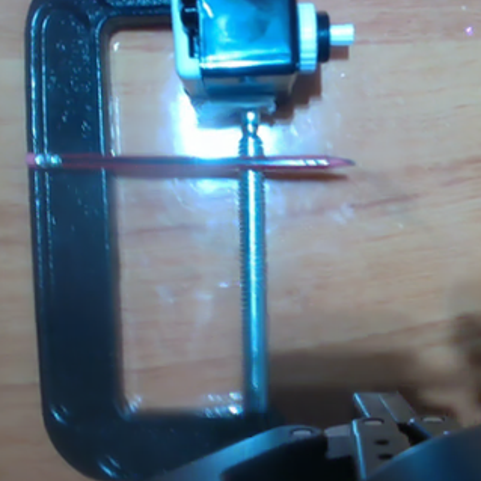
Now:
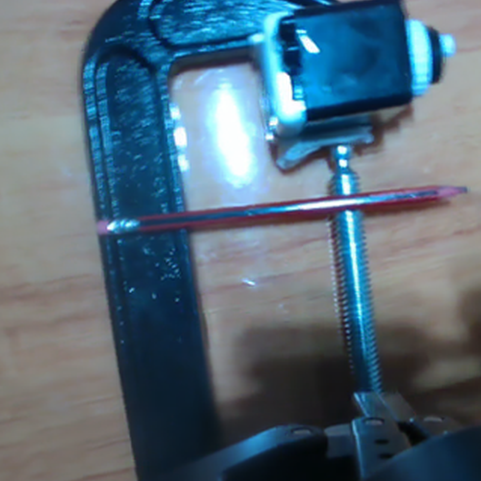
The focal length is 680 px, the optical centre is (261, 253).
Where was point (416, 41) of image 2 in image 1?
[305, 20]
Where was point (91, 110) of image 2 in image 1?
[32, 56]
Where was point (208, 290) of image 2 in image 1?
[124, 231]
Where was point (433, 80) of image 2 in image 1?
[320, 58]
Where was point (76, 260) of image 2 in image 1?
[8, 189]
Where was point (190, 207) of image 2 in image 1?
[114, 152]
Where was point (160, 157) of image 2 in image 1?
[90, 104]
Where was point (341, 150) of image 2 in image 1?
[250, 116]
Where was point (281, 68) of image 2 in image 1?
[181, 27]
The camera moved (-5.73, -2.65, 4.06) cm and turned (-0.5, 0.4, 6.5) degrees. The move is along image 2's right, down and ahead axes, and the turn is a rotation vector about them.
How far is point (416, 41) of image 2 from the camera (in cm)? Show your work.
In image 1: (305, 20)
Lens distortion: small
Without the rotation = (305, 20) rotated by (0.5, -0.4, -6.5) degrees = (273, 10)
Disparity in x = 273 − 416 = -143 px
Pixels from centre = 273 − 261 = 12 px
Depth = (focal length × move right − pixels from centre × move ahead) / disparity = (680 × (-5.73) − 12 × 4.06) / (-143) = (-3896.4 − 48.72) / (-143) = -3945.12 / (-143) = 27.6 cm
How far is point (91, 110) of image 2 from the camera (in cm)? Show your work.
In image 1: (32, 56)
Lens distortion: small
Without the rotation = (32, 56) rotated by (0.5, -0.4, -6.5) degrees = (5, 77)
Disparity in x = 5 − 91 = -86 px
Pixels from centre = 5 − 261 = -256 px
Depth = (focal length × move right − pixels from centre × move ahead) / disparity = (680 × (-5.73) − (-256) × 4.06) / (-86) = (-3896.4 − (-1039.36)) / (-86) = -2857.04 / (-86) = 33.2 cm
